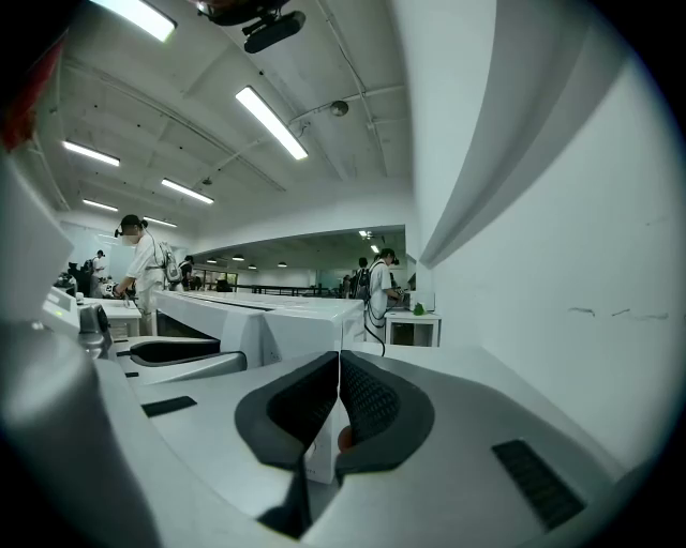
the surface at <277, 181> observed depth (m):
3.21
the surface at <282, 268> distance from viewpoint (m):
4.75
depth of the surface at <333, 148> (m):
2.17
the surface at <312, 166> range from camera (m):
2.77
